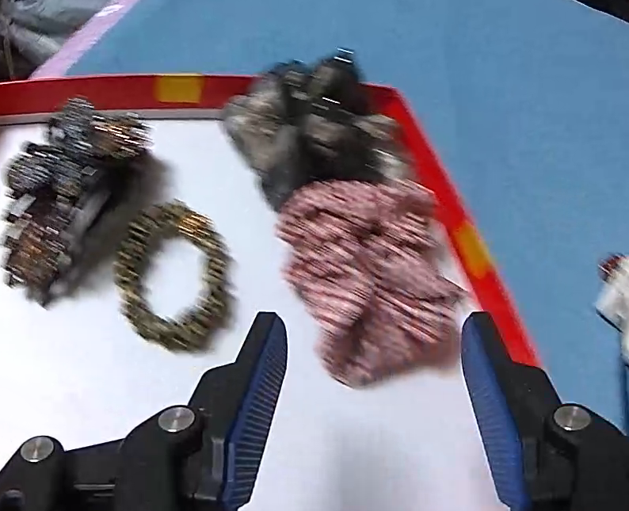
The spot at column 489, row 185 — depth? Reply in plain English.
The depth at the spot at column 489, row 185 is 29.5cm.
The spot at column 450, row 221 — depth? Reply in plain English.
The depth at the spot at column 450, row 221 is 24.5cm.
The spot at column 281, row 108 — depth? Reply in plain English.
The depth at the spot at column 281, row 108 is 23.8cm.
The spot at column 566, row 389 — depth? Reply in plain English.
The depth at the spot at column 566, row 389 is 21.2cm.
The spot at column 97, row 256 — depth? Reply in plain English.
The depth at the spot at column 97, row 256 is 20.8cm.
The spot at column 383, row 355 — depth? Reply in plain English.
The depth at the spot at column 383, row 355 is 19.1cm.
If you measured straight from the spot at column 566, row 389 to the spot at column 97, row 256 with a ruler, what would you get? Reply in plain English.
Measured point to point, the spot at column 566, row 389 and the spot at column 97, row 256 are 23.2cm apart.
